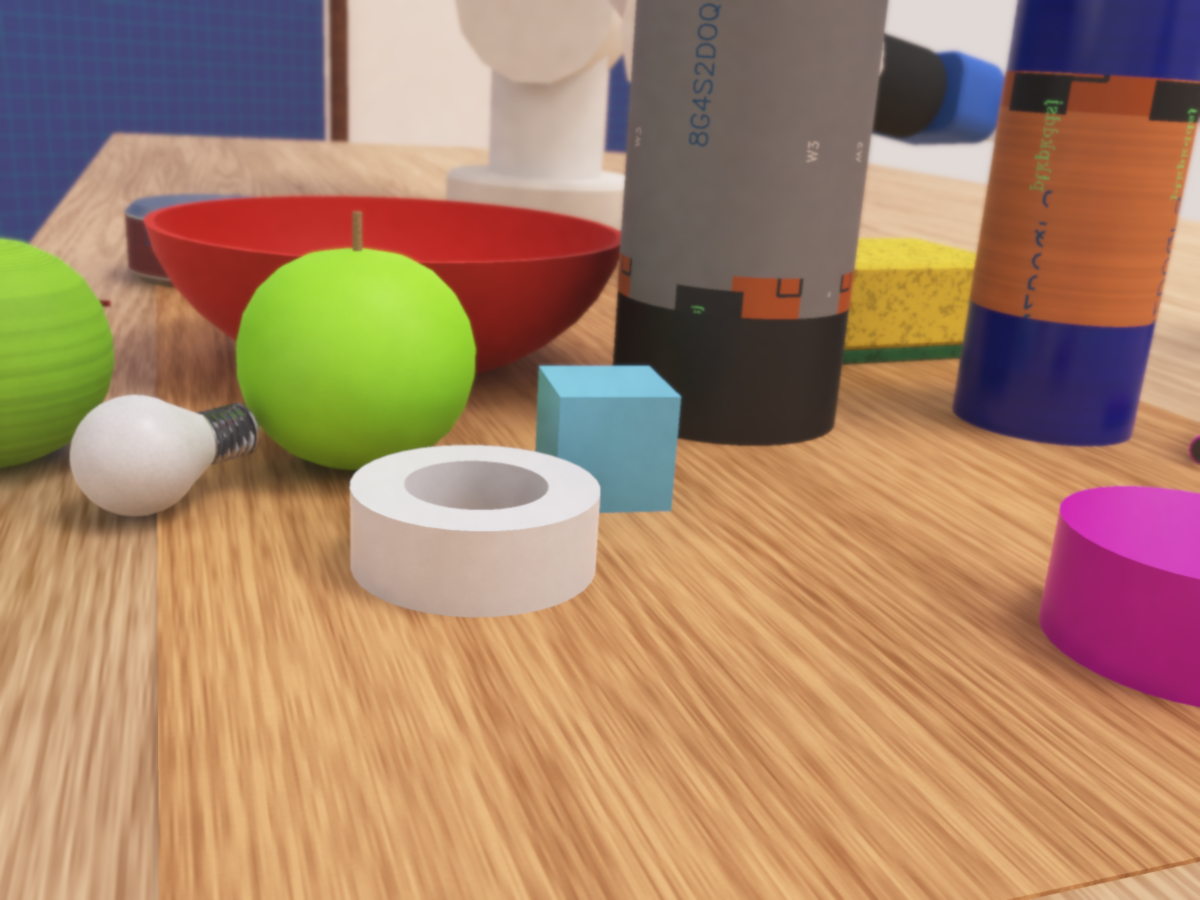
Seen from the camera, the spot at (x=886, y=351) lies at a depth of 47.9 centimetres.
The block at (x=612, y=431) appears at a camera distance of 29.3 centimetres.
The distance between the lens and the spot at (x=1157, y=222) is 36.4 centimetres.
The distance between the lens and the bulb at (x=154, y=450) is 26.6 centimetres.
